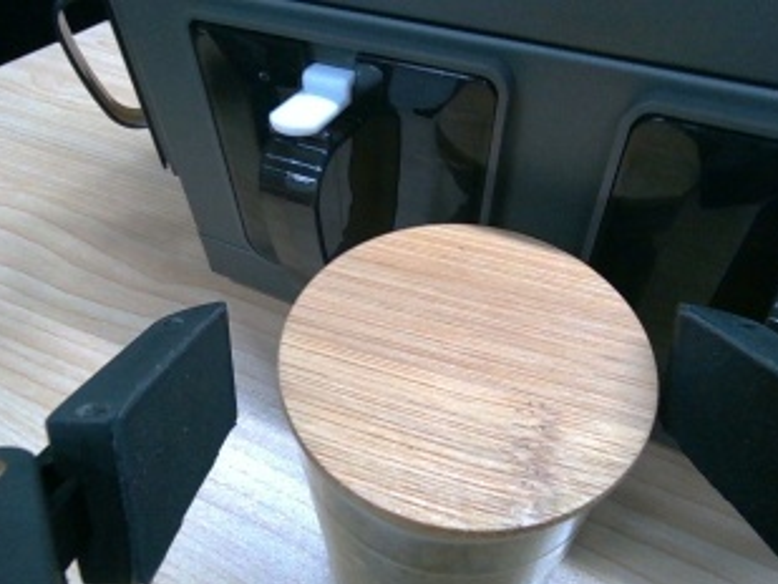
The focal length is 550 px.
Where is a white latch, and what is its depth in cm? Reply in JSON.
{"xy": [310, 99], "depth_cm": 11.7}
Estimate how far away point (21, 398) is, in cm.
18.1
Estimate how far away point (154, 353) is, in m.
0.077
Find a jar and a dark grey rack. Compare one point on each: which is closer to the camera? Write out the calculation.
Jar: pixel (469, 378), depth ≈ 8.9 cm
Dark grey rack: pixel (547, 152), depth ≈ 11.3 cm
Depths: 8.9 < 11.3
Closer to the camera: jar
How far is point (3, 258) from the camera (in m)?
0.231
